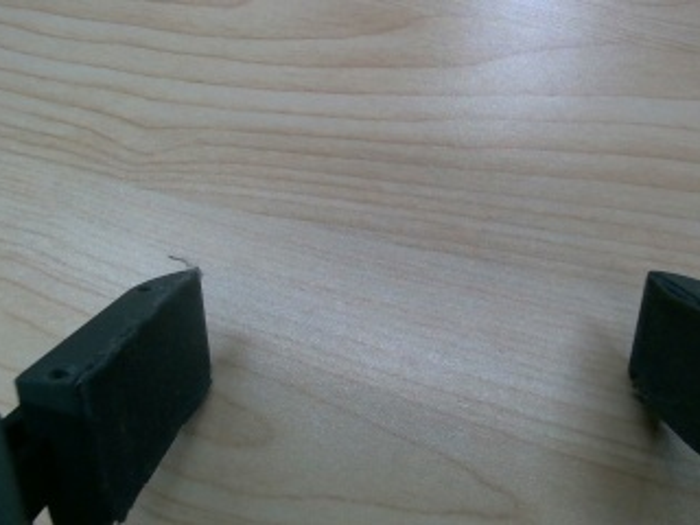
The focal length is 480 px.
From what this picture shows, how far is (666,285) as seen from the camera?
7.7 centimetres

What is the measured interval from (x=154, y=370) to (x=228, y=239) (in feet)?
0.18

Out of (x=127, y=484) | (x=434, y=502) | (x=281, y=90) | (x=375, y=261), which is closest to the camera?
(x=127, y=484)

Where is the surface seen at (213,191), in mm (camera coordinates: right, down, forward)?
(-36, -19, 130)

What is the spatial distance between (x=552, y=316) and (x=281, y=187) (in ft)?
0.25

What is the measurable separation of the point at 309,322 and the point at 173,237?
0.04 meters

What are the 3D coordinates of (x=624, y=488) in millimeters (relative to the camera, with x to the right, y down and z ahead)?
(55, 46, 92)

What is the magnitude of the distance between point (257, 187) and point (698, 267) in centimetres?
11.5

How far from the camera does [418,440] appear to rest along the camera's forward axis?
9.9cm

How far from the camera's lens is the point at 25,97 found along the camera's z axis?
0.15 meters

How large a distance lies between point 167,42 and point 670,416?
170mm

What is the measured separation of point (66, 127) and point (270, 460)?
113 millimetres

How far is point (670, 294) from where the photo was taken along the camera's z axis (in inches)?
2.96

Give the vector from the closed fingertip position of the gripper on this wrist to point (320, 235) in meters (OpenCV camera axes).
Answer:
(-0.023, -0.013, 0.011)

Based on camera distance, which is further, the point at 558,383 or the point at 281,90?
the point at 281,90

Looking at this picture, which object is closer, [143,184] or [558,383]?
[558,383]

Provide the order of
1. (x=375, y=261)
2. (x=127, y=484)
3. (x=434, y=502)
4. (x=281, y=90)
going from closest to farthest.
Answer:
(x=127, y=484) < (x=434, y=502) < (x=375, y=261) < (x=281, y=90)

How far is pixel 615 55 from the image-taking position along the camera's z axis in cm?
14.5

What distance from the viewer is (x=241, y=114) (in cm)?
14.2

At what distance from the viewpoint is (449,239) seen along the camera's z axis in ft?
0.39

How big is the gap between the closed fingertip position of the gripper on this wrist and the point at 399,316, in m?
0.008

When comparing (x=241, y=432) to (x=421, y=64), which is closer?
(x=241, y=432)

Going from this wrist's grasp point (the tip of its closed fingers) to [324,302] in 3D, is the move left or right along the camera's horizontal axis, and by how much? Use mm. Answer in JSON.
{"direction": "left", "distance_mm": 22}

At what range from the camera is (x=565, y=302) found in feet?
0.36

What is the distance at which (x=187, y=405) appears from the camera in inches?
3.28

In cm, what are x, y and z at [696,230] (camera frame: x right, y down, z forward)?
(9.0, -0.8, 11.7)

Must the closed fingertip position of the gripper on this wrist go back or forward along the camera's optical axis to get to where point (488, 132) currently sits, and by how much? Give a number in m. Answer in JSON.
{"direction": "forward", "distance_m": 0.023}
